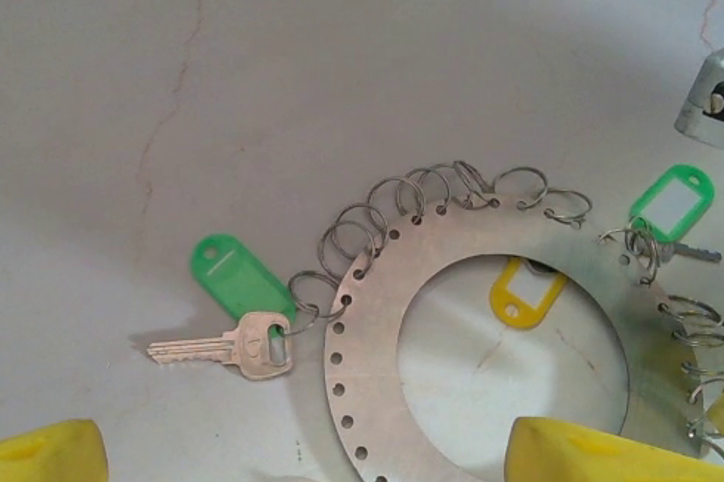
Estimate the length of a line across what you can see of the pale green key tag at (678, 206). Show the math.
Real size ≈ 2.3 cm
Edges: (654, 183), (694, 221)
Size in the image = √((694 − 654)² + (221 − 183)²) = 55 px
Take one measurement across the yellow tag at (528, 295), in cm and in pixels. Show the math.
Real size ≈ 2.2 cm
Edges: (499, 278), (548, 308)
Size in the image = √((548 − 499)² + (308 − 278)²) = 57 px
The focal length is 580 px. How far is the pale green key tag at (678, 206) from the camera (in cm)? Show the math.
Depth = focal length × real size / size in the image = 580 × 2.3 / 55 = 24.3 cm
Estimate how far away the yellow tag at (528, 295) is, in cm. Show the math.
Depth = focal length × real size / size in the image = 580 × 2.2 / 57 = 22.4 cm
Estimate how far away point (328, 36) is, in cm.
28.2
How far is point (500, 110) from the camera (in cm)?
27.0
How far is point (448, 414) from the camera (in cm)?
21.2
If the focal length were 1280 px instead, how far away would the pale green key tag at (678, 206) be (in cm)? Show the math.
Depth = focal length × real size / size in the image = 1280 × 2.3 / 55 = 53.5 cm
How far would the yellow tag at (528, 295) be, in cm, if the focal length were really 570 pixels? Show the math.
Depth = focal length × real size / size in the image = 570 × 2.2 / 57 = 22.0 cm
